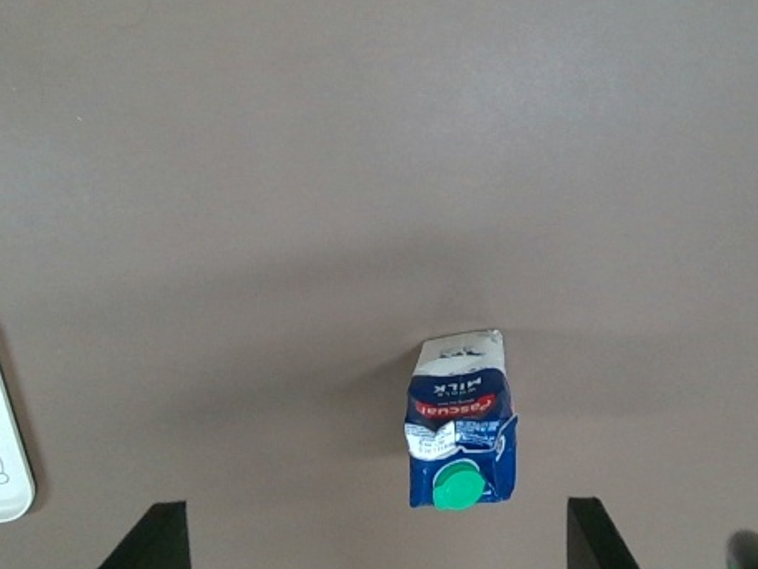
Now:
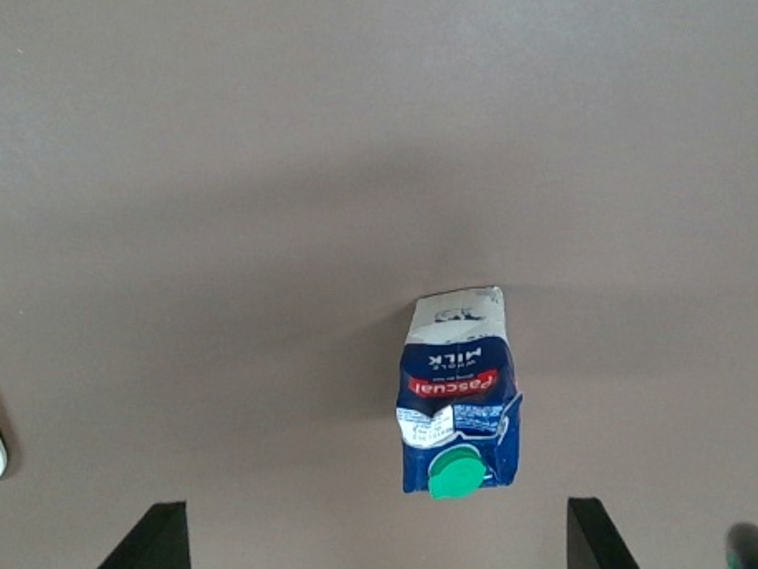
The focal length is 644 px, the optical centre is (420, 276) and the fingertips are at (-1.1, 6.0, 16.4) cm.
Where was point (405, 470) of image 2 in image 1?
[412, 483]
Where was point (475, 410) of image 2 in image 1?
[474, 426]
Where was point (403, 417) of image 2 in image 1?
[411, 431]
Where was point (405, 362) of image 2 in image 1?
[412, 389]
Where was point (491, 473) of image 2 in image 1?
[490, 489]
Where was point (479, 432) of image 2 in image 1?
[478, 446]
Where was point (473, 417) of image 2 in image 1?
[473, 432]
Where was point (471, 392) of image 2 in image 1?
[472, 413]
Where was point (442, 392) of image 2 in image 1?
[445, 414]
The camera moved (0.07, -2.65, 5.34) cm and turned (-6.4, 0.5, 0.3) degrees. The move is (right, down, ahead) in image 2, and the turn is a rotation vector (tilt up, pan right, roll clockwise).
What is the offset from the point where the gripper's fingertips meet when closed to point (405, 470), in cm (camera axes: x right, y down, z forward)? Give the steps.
In image 1: (412, 483)
Lens distortion: small
With the camera's turn undone = (412, 483) rotated by (6.4, -0.5, -0.3) degrees = (408, 406)
Shift in y = 406 - 470 = -64 px
Pixels from centre = 406 - 276 = 130 px
Depth = (focal length * move down - pixels from centre * move ahead) / shift = (644 * (-2.65) - 130 * 5.34) / (-64) = (-1706.6 - 694.2) / (-64) = -2400.8 / (-64) = 37.5 cm
Right of the camera = (x - centre x) * depth / focal length = (405 - 420) * 37.5 / 644 = -0.9 cm
Down from the camera = (y - centre y) * depth / focal length = (470 - 276) * 37.5 / 644 = 11.3 cm
From the fingertips = (right, down, depth) - fingertips = (-0.9, 11.3, 37.5) - (-1.1, 6.0, 16.4) = (0.2, 5.3, 21.1) cm
Is that point where the fingertips would close? no
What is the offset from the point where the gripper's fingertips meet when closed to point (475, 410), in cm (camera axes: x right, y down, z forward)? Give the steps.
In image 1: (474, 426)
Lens distortion: small
With the camera's turn undone = (474, 426) rotated by (6.4, -0.5, -0.3) degrees = (468, 351)
Shift in y = 351 - 410 = -59 px
Pixels from centre = 351 - 276 = 75 px
Depth = (focal length * move down - pixels from centre * move ahead) / shift = (644 * (-2.65) - 75 * 5.34) / (-59) = (-1706.6 - 400.5) / (-59) = -2107.1 / (-59) = 35.7 cm
Right of the camera = (x - centre x) * depth / focal length = (475 - 420) * 35.7 / 644 = 3.0 cm
Down from the camera = (y - centre y) * depth / focal length = (410 - 276) * 35.7 / 644 = 7.4 cm
From the fingertips = (right, down, depth) - fingertips = (3.0, 7.4, 35.7) - (-1.1, 6.0, 16.4) = (4.1, 1.4, 19.3) cm
Is that point where the fingertips would close? no
